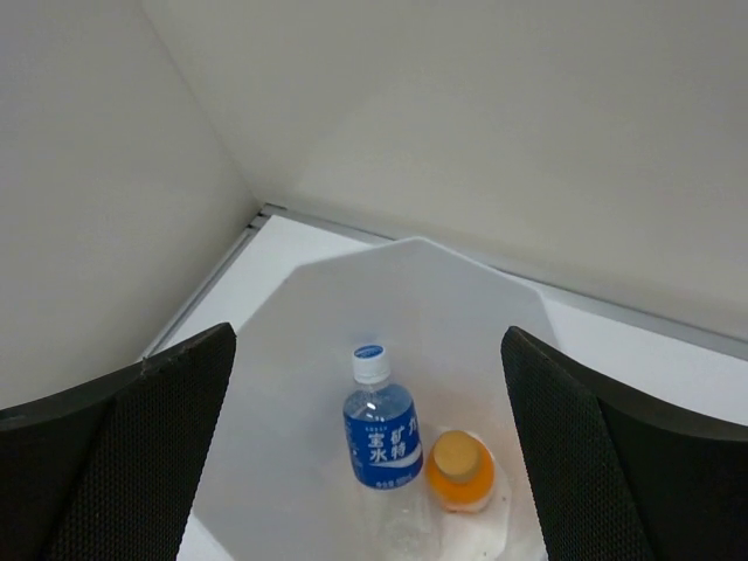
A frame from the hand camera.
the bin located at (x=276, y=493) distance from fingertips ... 0.226 metres.
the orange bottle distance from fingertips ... 0.288 metres.
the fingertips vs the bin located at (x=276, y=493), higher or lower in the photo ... Higher.
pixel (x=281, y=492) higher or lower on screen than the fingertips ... Lower.
